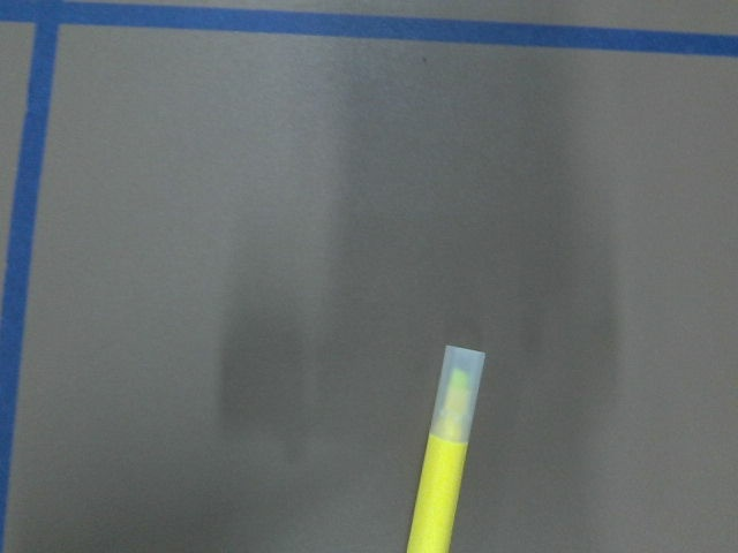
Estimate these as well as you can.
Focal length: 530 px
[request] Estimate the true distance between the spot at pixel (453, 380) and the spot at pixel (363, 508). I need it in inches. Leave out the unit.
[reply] 2.4
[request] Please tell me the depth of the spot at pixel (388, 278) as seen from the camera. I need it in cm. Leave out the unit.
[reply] 21.9
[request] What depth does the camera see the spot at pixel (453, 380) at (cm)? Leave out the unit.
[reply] 21.1
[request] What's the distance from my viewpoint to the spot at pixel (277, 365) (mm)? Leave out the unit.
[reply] 214
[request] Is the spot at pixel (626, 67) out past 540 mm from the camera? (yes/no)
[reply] no
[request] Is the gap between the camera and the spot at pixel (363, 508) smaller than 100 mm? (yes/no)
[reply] no
